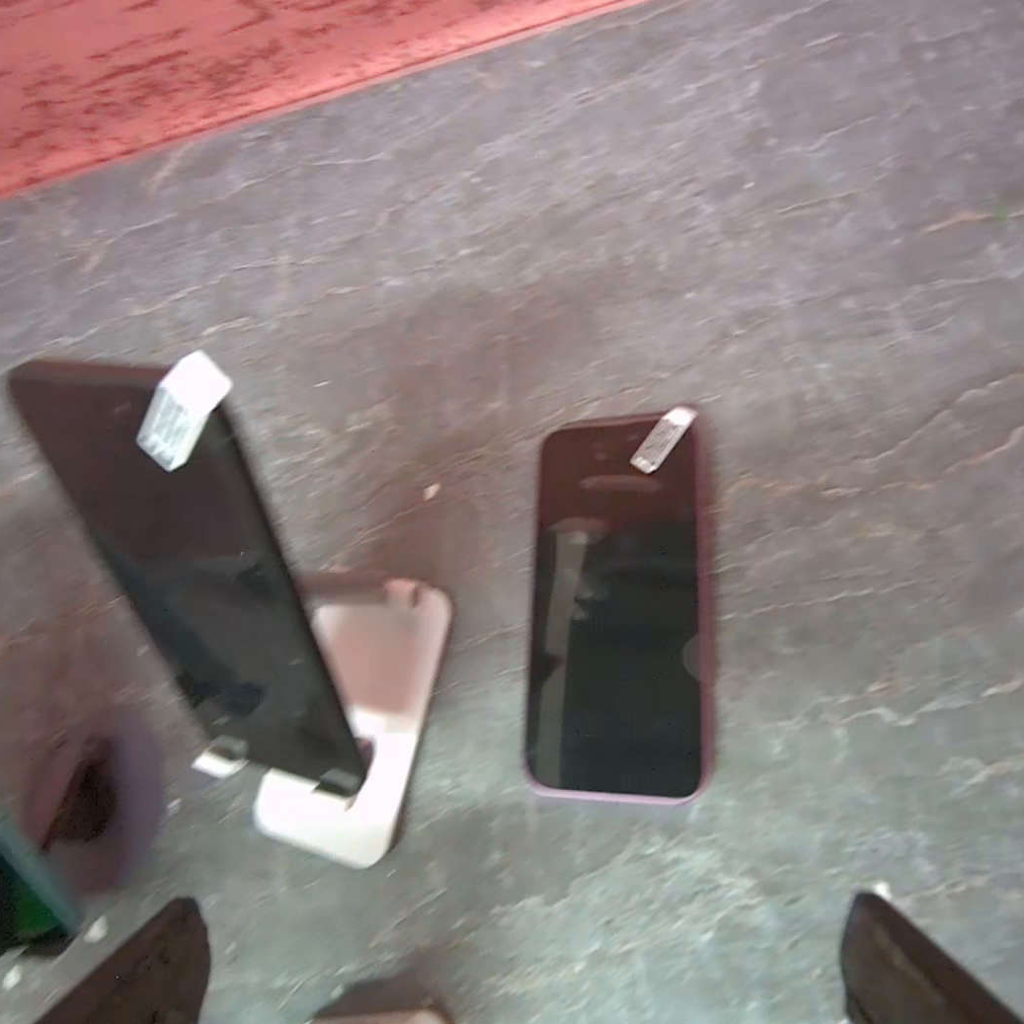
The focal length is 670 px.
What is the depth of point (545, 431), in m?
0.317
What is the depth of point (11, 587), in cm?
38.9
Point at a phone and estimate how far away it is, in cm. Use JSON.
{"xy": [620, 628], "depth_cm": 26.7}
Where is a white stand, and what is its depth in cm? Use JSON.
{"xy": [383, 623], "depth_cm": 30.2}
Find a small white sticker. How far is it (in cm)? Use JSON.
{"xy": [193, 389], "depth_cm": 14.6}
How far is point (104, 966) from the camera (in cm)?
8.0
